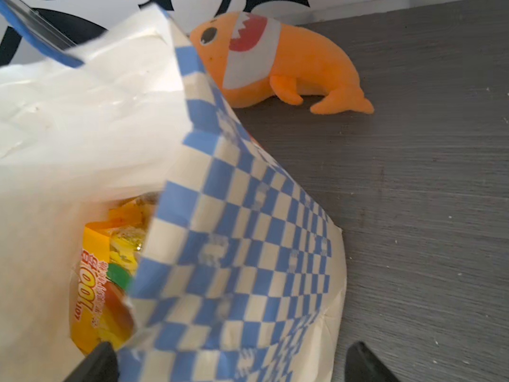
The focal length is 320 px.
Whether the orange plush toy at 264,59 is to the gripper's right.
yes
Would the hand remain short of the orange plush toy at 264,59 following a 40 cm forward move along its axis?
no
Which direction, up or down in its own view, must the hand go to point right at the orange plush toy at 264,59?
Up, toward the orange plush toy at 264,59.
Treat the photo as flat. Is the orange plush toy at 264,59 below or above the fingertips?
The orange plush toy at 264,59 appears above the fingertips in the photo.
